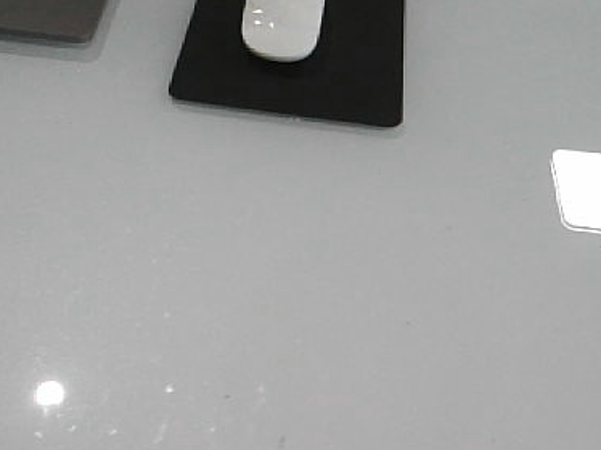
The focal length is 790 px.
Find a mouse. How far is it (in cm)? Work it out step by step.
Location: (283, 7)
Endpoints: (243, 11), (320, 24)
Size in pixels = √((320 - 243)² + (24 - 11)²) = 78 px
Actual size ≈ 5.8 cm
Depth = focal length × actual size / size in pixels = 790 × 5.8 / 78 = 58.7 cm
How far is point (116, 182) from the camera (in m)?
0.490
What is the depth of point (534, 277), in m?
0.474
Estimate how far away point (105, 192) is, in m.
0.484
